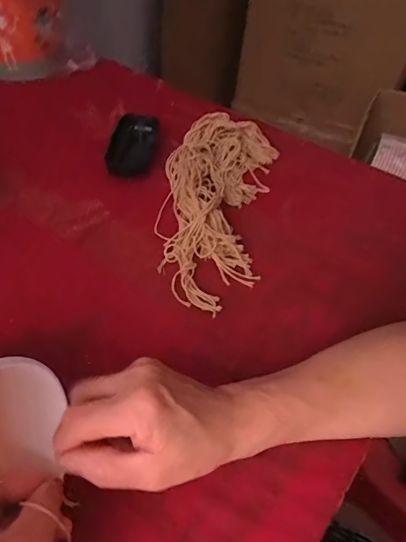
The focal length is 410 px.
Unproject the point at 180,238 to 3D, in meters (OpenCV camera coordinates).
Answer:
(-0.025, -0.034, 0.441)

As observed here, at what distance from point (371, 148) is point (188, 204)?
2.362 ft

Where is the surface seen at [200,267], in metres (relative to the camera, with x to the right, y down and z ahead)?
(-0.004, -0.003, 0.427)

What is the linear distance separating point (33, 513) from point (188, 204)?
337 millimetres

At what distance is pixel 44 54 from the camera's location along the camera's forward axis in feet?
2.152

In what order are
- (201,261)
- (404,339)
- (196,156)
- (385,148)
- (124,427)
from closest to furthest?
1. (124,427)
2. (404,339)
3. (201,261)
4. (196,156)
5. (385,148)

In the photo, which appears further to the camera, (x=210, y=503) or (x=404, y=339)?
(x=404, y=339)

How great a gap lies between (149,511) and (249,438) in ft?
0.285

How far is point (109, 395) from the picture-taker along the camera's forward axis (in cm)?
23.5

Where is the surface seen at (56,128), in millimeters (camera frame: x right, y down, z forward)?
(-229, -218, 646)

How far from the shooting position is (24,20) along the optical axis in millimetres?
614

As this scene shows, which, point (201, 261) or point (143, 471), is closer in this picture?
point (143, 471)

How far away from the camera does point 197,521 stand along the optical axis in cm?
26.7

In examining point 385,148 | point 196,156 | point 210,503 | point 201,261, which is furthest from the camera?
point 385,148

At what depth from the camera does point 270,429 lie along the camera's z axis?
27.0cm

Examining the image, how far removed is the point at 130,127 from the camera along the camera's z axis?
1.928ft

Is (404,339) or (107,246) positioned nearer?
(404,339)

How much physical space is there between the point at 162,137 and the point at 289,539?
496mm

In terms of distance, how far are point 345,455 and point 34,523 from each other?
22.4cm

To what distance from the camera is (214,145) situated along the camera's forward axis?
0.551 meters

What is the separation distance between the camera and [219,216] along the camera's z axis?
45.3 centimetres

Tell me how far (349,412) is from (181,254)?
8.78 inches

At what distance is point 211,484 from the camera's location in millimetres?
282
